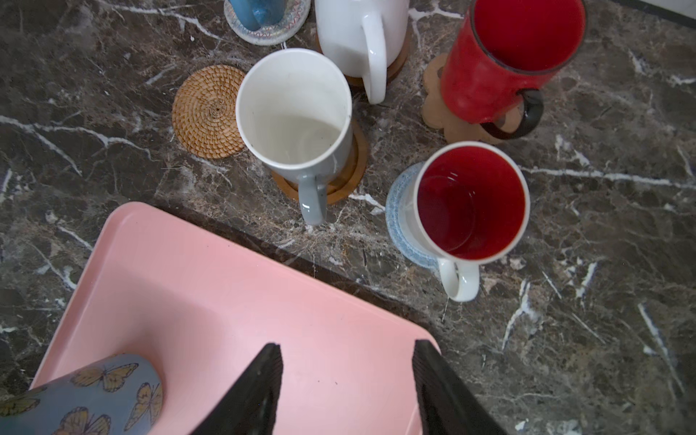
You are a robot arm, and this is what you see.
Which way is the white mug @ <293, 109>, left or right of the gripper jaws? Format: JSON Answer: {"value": "left"}
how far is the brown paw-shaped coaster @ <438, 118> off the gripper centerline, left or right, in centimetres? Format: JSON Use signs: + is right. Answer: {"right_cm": 10.4}
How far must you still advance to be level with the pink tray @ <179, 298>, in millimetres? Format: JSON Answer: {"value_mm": 139}
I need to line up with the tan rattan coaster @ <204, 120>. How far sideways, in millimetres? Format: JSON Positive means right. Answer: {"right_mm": -164}
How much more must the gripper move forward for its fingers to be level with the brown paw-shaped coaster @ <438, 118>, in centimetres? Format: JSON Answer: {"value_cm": 22.4}
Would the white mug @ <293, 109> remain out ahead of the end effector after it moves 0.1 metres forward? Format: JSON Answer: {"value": true}
